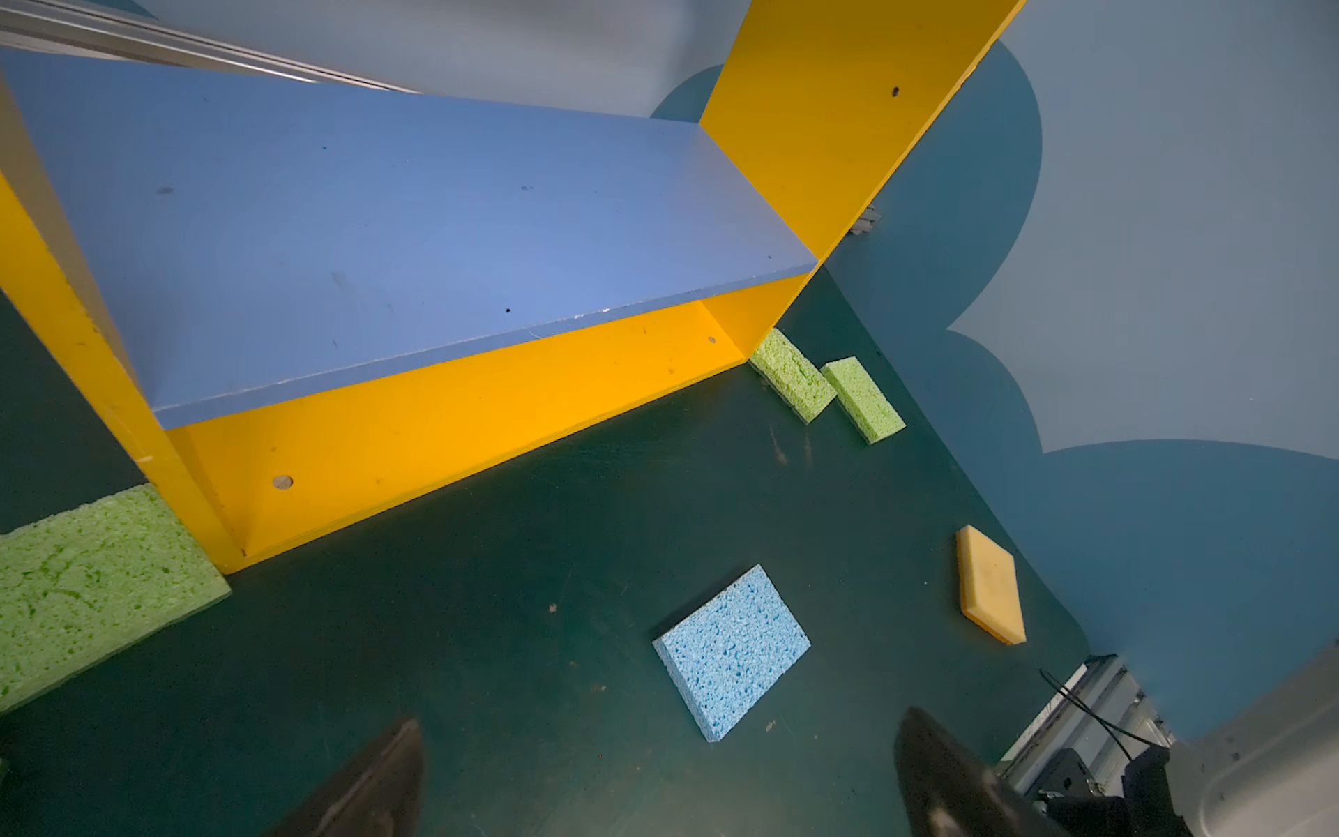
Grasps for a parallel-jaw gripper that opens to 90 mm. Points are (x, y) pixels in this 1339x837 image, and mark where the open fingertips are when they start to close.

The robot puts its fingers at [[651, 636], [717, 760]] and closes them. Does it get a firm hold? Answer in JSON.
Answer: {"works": false, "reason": "off_balance"}

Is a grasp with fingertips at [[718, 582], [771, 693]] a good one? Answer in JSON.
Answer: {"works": true}

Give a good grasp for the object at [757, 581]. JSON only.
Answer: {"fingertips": [[701, 591], [764, 702]]}

